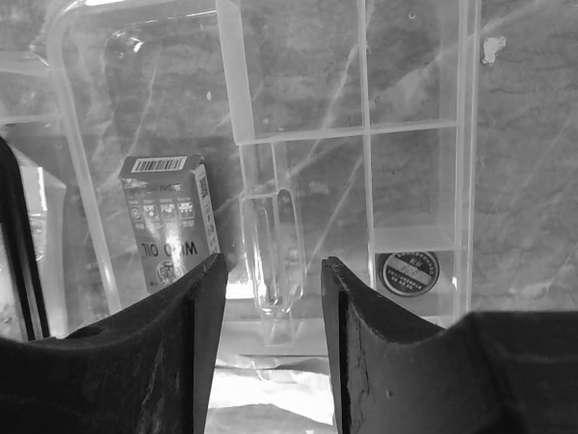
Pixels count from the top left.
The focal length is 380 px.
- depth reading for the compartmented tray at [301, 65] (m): 0.16
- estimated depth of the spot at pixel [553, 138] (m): 0.15
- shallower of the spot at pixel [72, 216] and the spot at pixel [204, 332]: spot at pixel [204, 332]
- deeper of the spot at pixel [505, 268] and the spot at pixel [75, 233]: spot at pixel [75, 233]
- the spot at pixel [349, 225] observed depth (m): 0.17
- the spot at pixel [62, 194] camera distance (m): 0.19
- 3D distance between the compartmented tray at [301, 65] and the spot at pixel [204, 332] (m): 0.11
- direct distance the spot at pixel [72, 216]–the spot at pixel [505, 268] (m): 0.21
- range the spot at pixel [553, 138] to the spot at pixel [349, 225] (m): 0.09
